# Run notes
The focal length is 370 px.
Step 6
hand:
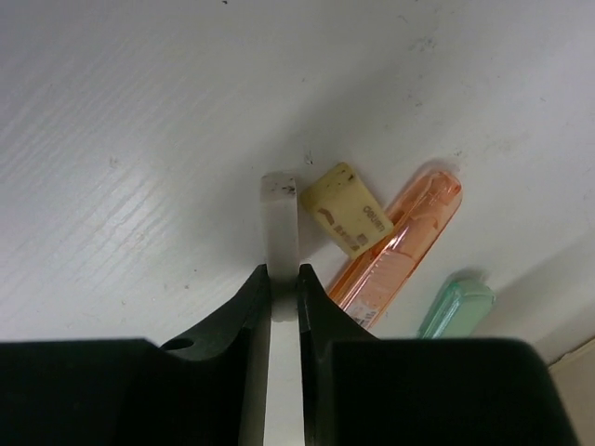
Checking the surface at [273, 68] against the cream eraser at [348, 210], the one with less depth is the surface at [273, 68].
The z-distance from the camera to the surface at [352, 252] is 5.8 inches.
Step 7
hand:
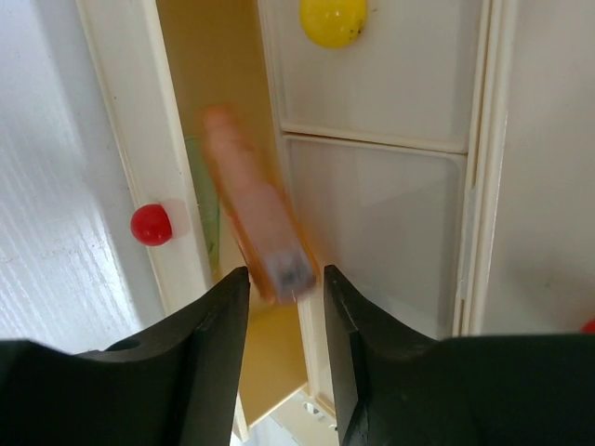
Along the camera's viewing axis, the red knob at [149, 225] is 6.4 inches out.
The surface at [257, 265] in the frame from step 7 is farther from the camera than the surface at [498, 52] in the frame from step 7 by 2.4 inches.
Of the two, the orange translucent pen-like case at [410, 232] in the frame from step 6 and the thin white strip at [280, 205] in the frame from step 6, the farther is the orange translucent pen-like case.
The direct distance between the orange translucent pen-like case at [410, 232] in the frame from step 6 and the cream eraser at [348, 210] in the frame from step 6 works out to 1.2 inches.
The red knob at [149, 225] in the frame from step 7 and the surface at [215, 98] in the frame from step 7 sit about 2.5 inches from each other.
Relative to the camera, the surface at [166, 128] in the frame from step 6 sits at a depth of 4.6 inches.
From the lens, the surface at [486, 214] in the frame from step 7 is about 3.7 inches away.
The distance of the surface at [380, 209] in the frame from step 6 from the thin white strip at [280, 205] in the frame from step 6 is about 1.7 inches.
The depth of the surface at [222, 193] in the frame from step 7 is 5.6 inches.
